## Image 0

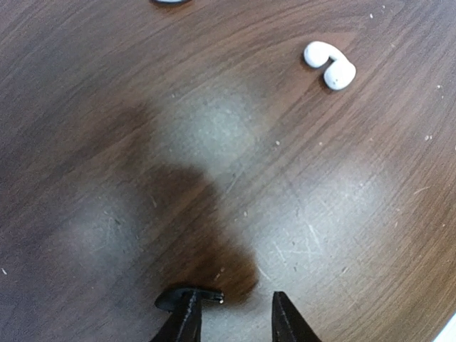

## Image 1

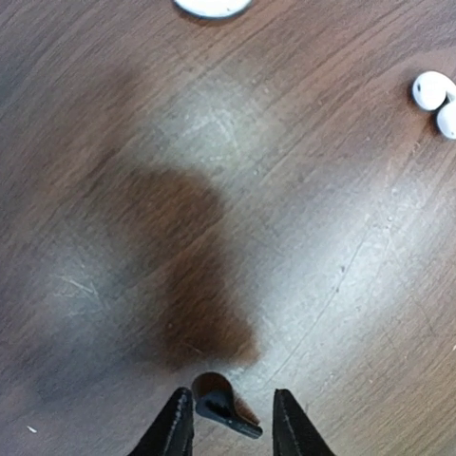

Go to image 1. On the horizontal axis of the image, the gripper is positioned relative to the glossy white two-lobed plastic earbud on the left.
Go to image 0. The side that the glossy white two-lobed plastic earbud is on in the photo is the right.
